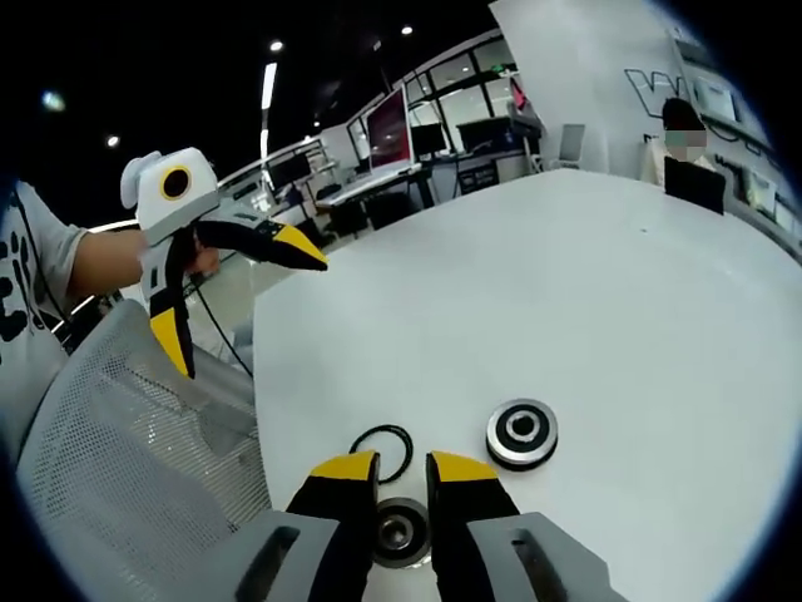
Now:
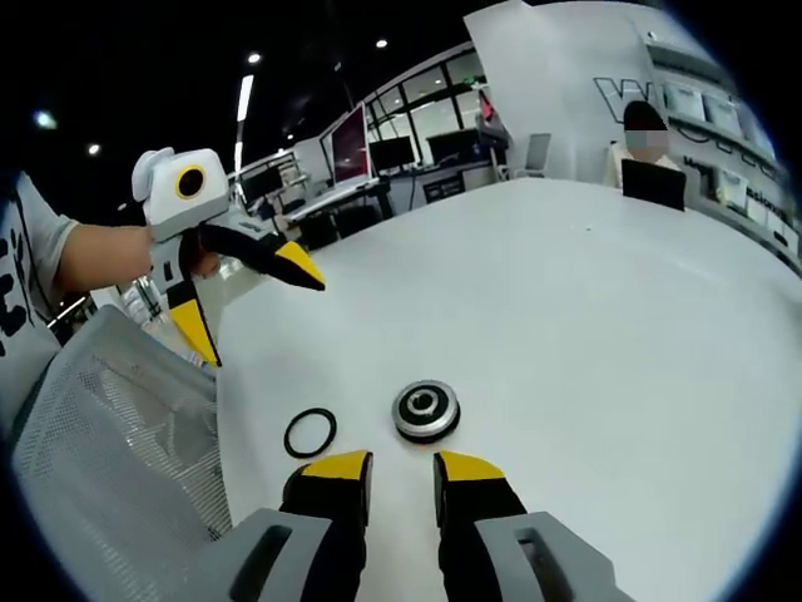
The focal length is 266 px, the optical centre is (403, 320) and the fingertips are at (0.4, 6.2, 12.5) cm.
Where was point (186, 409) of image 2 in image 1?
[212, 408]
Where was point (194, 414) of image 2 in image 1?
[222, 412]
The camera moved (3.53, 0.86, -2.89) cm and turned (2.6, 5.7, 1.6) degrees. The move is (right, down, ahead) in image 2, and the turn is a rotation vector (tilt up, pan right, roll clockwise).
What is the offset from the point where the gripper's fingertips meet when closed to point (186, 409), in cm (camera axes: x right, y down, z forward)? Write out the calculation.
Match in image 1: (212, 408)
Lens distortion: too large to triangulate
Estimated depth ≈ 20.5 cm
Right of the camera ≈ -23.7 cm
Down from the camera ≈ 9.7 cm
From the fingertips = (right, down, depth) − fingertips = (-23.7, 9.7, 20.5) − (0.4, 6.2, 12.5) = (-24.1, 3.5, 8.0) cm
Between the fingers? no
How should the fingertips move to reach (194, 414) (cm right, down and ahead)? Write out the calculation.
Match in image 1: (222, 412)
Lens distortion: too large to triangulate
Estimated depth ≈ 21.1 cm
Right of the camera ≈ -22.9 cm
Down from the camera ≈ 10.3 cm
From the fingertips = (right, down, depth) − fingertips = (-22.9, 10.3, 21.1) − (0.4, 6.2, 12.5) = (-23.3, 4.1, 8.6) cm
Between the fingers? no
